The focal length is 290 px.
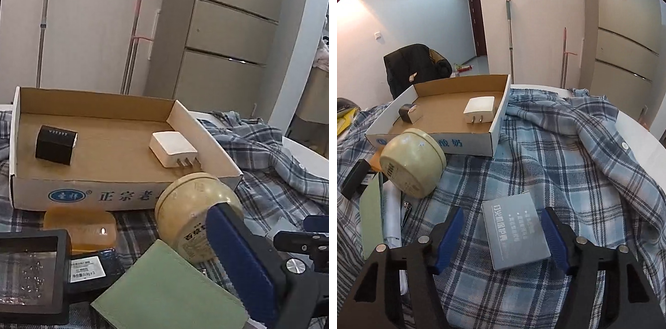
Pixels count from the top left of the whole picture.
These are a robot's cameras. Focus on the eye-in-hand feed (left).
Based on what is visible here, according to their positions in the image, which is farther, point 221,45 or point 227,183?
point 221,45

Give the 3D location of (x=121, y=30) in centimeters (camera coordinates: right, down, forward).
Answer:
(-22.9, -77.7, 153.3)

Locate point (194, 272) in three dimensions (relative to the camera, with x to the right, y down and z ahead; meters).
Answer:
(0.025, 0.078, 0.199)

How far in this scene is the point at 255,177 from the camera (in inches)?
15.78

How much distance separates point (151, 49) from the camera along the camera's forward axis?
1661 mm

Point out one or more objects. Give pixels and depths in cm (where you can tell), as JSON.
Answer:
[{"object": "small black cube adapter", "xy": [56, 144], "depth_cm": 28.1}, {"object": "amber translucent bar", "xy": [80, 222], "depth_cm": 22.5}, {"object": "flat pale green card", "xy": [169, 301], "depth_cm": 18.3}, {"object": "clear lid", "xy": [17, 271]}]

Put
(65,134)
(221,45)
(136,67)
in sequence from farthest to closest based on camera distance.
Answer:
(136,67) → (221,45) → (65,134)

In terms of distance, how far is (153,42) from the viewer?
5.349ft

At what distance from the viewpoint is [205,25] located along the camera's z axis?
3.976 ft

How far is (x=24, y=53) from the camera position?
1.41m

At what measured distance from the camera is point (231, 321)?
0.18m

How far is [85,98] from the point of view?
1.209 feet

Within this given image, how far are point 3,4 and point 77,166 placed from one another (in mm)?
1467

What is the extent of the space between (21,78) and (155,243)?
163.1 cm

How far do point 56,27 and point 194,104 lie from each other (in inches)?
34.72

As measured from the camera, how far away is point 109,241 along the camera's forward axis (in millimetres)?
218

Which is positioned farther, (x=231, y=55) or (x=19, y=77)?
(x=19, y=77)

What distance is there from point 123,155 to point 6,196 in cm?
15.0
